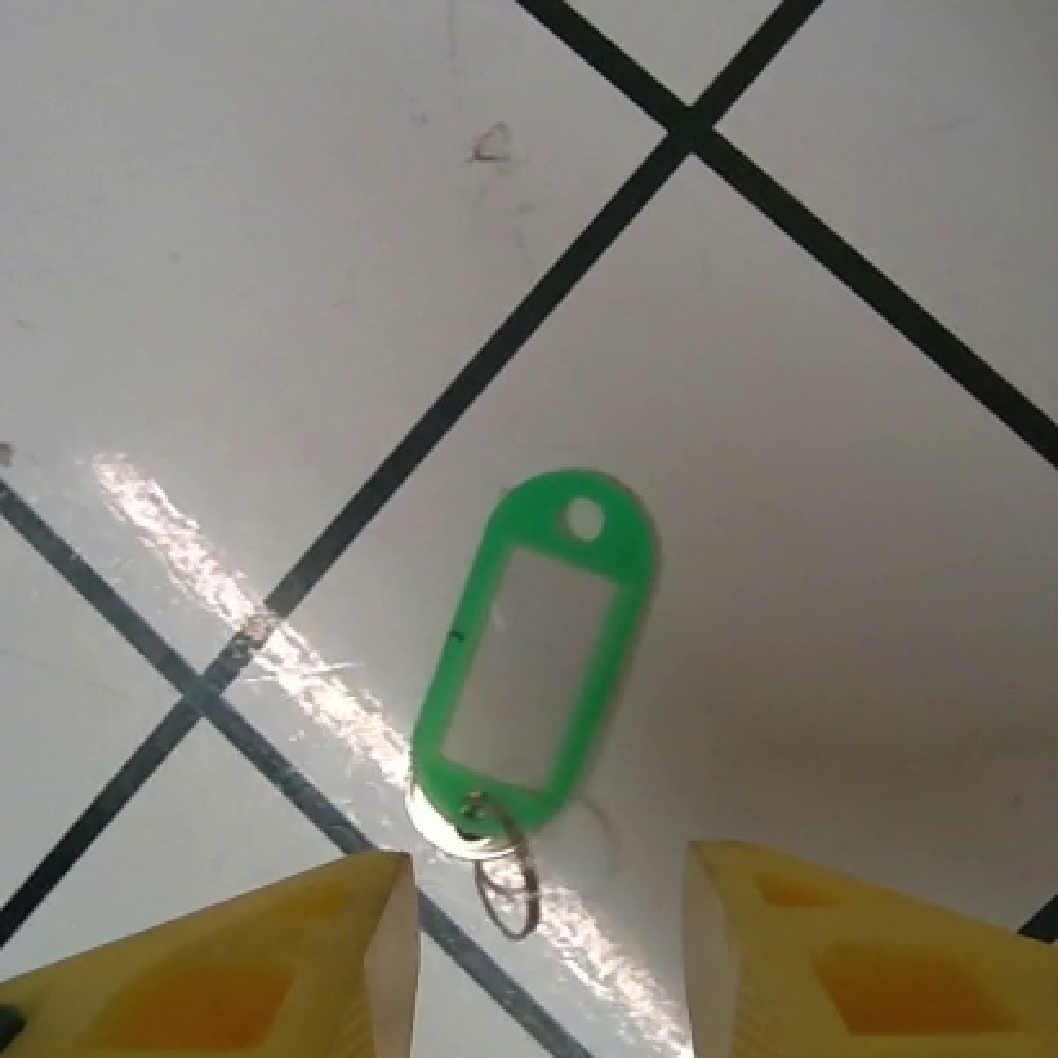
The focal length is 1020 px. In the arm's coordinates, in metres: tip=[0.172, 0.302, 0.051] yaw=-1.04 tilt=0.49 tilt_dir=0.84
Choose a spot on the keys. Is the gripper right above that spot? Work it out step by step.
Keys: pixel (540, 643)
Spot straight below the gripper: (596, 785)
Error right in the image ~ -0.007 m
Error up in the image ~ 0.019 m
Image right, in the arm's axes = (cos(yaw), sin(yaw)) = (cos(-1.04), sin(-1.04)) = (0.506, -0.862)
Image up, in the arm's axes = (-sin(yaw), cos(yaw)) = (0.862, 0.506)
Move = error right * image right + error up * image up = -0.007 * (0.506, -0.862) + 0.019 * (0.862, 0.506) = (0.013, 0.016) m
New position = tip + move = (0.172, 0.302) + (0.013, 0.016) = (0.185, 0.318) m
Distance to move = sqrt(0.013**2 + 0.016**2) = 0.021 m
Lined up (within 0.02 m)? 0.021 >= 0.02, so no
